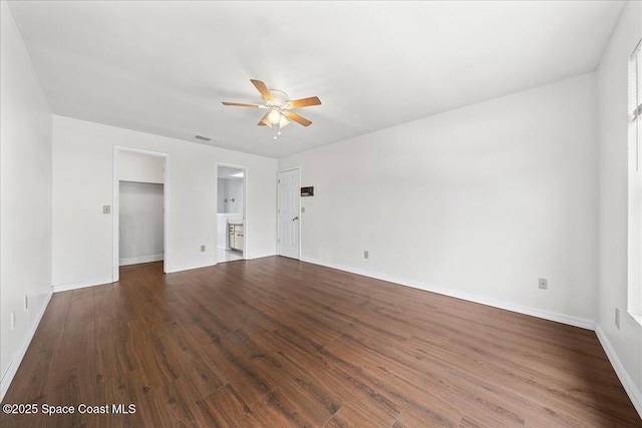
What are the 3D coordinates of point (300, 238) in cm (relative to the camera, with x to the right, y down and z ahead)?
(-48, 56, 531)

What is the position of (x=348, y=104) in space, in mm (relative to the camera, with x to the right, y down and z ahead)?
(351, -1390, 2918)

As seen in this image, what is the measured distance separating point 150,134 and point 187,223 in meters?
1.68

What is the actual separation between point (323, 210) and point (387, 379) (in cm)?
350

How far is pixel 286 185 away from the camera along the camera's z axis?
5.73m

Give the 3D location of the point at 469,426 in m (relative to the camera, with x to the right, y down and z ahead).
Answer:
(0.80, 1.15, 1.24)

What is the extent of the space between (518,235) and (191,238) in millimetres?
5170

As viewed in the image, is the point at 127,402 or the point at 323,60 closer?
the point at 127,402

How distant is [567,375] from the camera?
1.62 meters

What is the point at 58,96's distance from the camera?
2.72 m

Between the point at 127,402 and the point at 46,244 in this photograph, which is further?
the point at 46,244

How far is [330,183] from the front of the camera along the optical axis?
15.4 ft

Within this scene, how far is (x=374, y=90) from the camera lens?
257 cm

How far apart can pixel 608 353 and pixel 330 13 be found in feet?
10.9

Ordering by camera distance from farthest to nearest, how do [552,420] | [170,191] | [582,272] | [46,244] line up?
[170,191] > [46,244] > [582,272] > [552,420]

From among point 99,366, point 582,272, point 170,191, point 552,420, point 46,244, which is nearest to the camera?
point 552,420

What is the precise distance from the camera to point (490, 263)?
279cm

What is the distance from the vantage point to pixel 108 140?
3688 mm

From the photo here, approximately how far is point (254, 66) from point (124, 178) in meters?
4.36

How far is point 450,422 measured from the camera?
4.15 feet

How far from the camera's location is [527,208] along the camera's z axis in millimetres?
2543

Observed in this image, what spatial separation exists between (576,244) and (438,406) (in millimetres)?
2236

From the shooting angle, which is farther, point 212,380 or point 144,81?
point 144,81
